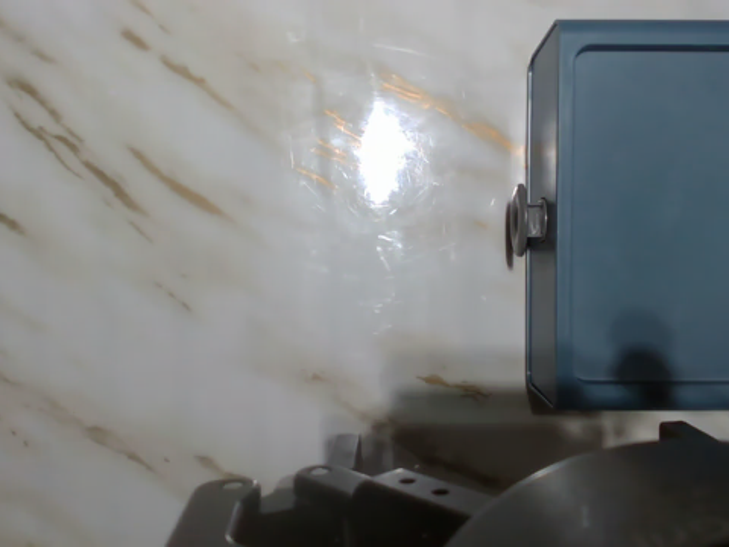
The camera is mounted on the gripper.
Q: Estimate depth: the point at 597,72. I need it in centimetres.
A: 34.5 cm
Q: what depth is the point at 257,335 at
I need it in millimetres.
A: 432 mm
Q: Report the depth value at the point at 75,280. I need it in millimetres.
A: 436 mm
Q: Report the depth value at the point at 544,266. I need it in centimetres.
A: 37.9 cm
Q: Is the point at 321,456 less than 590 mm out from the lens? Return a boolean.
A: True
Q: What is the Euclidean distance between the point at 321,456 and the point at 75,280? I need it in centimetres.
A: 18.9 cm
